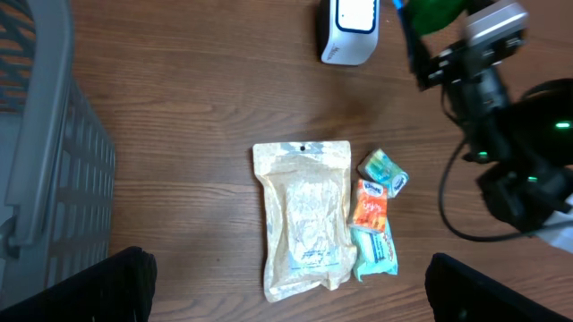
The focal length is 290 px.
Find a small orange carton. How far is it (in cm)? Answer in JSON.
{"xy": [371, 199], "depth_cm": 44.7}
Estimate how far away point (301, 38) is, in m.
0.519
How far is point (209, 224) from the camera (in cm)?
42.3
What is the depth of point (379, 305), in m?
0.470
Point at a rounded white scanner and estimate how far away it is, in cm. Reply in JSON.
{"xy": [346, 19], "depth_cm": 46.6}
